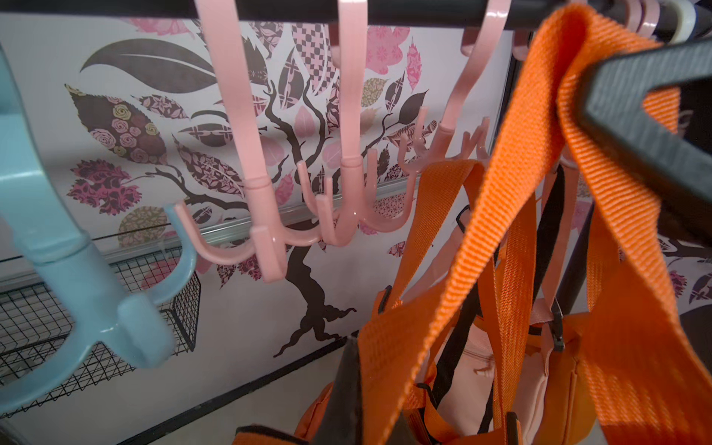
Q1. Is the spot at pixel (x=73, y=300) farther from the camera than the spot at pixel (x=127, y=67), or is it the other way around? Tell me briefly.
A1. That's the spot at pixel (x=127, y=67).

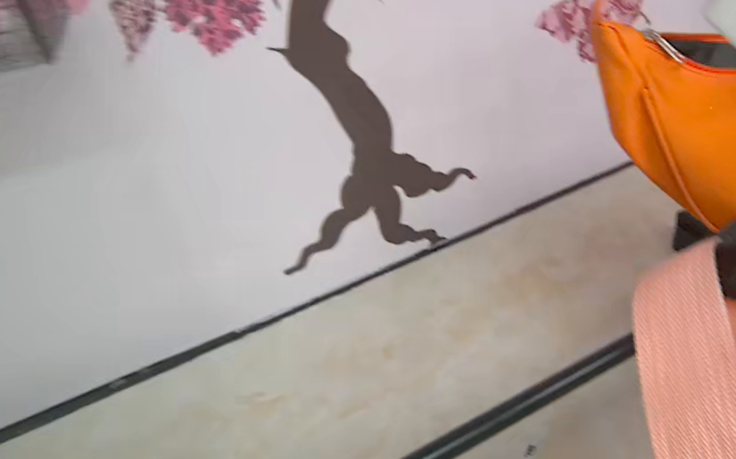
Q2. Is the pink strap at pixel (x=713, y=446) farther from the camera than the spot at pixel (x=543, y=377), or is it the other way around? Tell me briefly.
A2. That's the spot at pixel (x=543, y=377).

